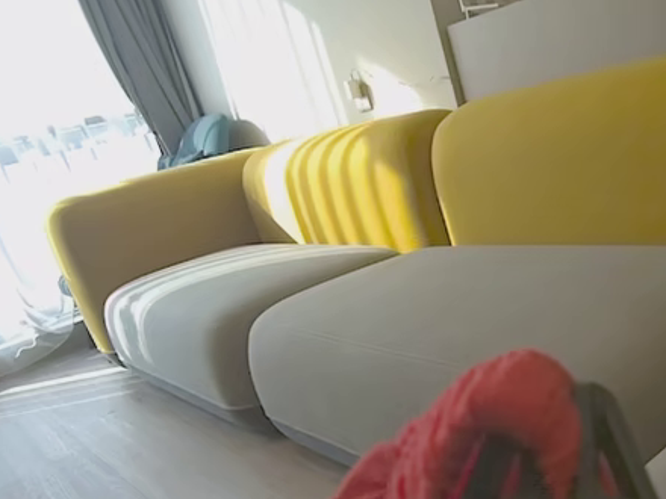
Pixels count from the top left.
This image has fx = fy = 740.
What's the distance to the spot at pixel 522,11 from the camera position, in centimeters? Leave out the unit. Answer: 204.6
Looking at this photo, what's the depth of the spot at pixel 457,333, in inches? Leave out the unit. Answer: 46.7
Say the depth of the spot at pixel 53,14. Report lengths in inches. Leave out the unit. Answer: 163.7
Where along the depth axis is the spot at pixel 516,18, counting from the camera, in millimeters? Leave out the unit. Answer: 2076
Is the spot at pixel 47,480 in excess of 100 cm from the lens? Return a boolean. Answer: True
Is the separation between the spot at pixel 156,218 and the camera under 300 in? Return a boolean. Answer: True
